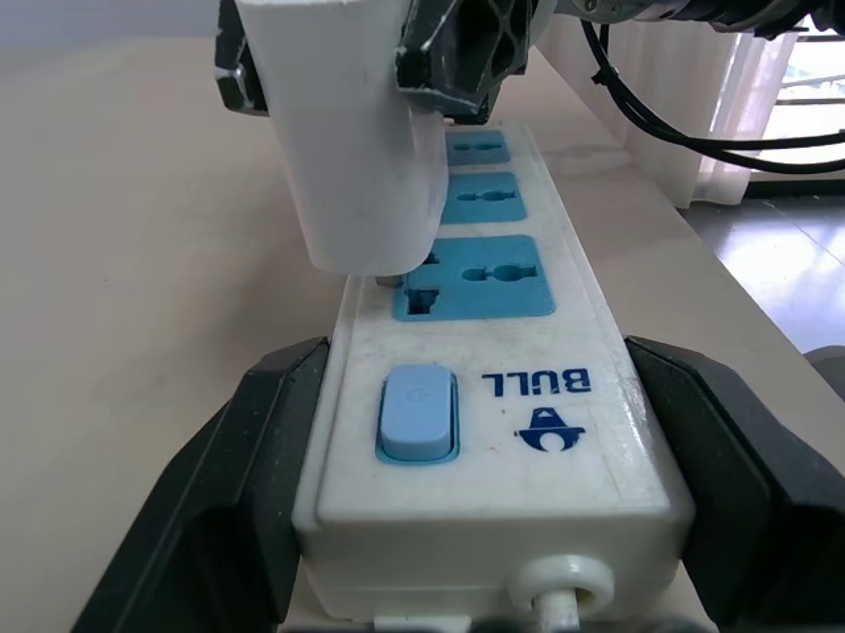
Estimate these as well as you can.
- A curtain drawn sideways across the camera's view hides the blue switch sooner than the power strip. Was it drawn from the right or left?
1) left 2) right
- 1)
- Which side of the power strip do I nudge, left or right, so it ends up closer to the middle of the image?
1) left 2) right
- 2)
